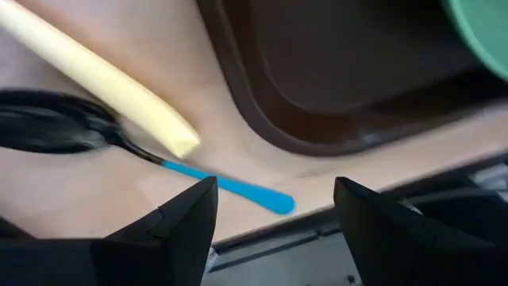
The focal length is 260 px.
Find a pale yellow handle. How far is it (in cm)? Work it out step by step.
Position in the image: (104, 83)
Edges: (86, 90), (107, 61)
Apparent size = √((107 − 86)² + (90 − 61)²) = 36 px
Physical size ≈ 1.8 cm
Depth = focal length × physical size / apparent size = 260 × 1.8 / 36 = 13.0 cm
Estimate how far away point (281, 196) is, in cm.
20.6
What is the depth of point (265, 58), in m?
0.133
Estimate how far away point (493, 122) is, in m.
0.193
